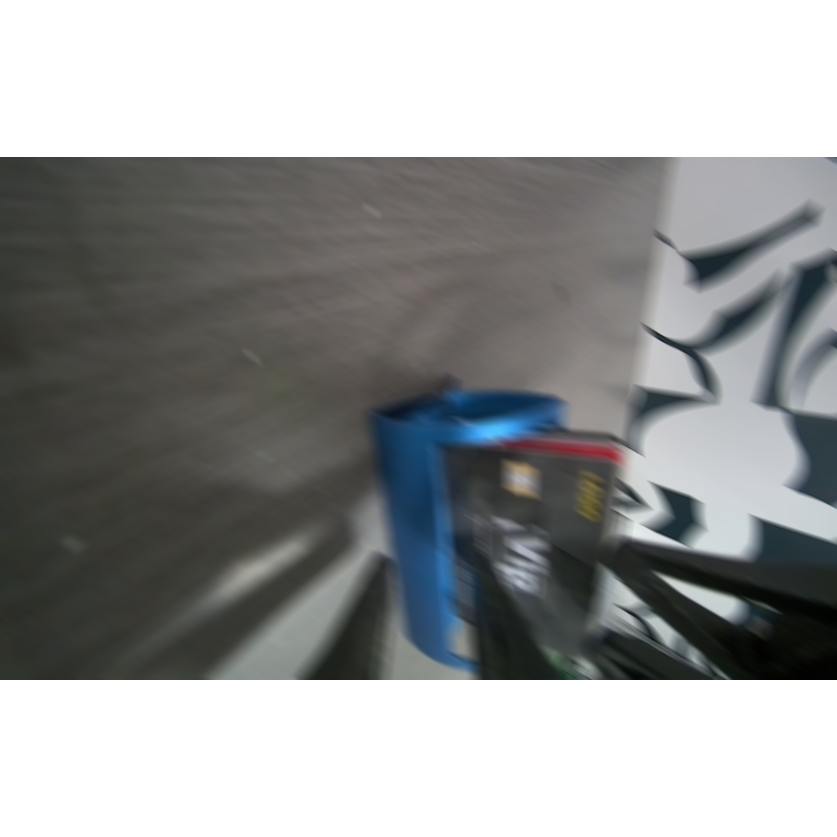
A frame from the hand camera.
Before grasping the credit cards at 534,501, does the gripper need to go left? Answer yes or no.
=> no
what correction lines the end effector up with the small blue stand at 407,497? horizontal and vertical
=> 4 mm left, 24 mm up
